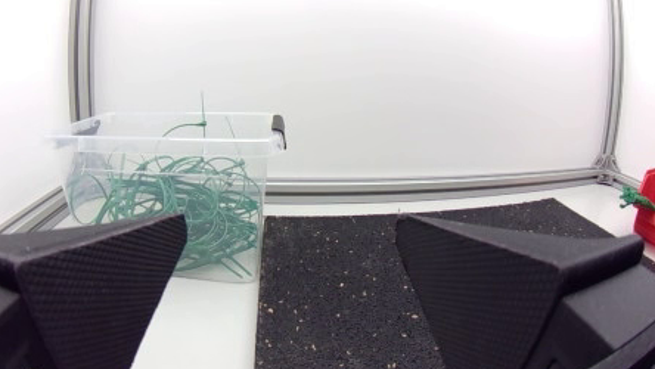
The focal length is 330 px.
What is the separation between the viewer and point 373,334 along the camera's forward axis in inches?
11.56

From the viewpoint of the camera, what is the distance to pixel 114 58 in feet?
1.650

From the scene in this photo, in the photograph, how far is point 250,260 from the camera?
36.7 centimetres

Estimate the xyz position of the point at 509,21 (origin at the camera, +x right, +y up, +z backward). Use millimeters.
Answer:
(417, 338, -599)

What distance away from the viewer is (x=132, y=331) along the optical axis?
7.0 centimetres

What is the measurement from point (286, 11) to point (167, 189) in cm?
39.2

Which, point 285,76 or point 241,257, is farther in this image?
point 285,76

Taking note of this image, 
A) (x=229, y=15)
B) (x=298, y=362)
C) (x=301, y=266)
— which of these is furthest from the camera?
(x=229, y=15)

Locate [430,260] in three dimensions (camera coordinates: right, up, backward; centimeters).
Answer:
(2.8, -2.1, -8.8)

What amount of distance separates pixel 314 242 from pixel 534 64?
25.38 inches

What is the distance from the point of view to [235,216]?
0.337 meters

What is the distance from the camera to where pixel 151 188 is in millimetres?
311

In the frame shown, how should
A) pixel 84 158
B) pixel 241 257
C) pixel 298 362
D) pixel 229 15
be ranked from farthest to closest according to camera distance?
pixel 229 15 > pixel 241 257 > pixel 84 158 > pixel 298 362

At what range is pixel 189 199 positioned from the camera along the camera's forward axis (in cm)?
32.2

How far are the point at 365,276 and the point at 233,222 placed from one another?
0.165m

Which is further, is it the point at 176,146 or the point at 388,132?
the point at 388,132

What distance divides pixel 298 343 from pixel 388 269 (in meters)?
0.163

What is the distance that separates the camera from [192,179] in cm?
31.0

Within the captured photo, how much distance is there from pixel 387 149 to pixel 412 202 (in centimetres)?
11.6

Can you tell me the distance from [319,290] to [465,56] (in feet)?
1.761

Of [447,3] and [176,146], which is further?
[447,3]

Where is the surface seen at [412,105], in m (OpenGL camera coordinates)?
(0.169, 0.150, -0.630)

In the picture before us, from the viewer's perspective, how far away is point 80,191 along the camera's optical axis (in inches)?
12.09
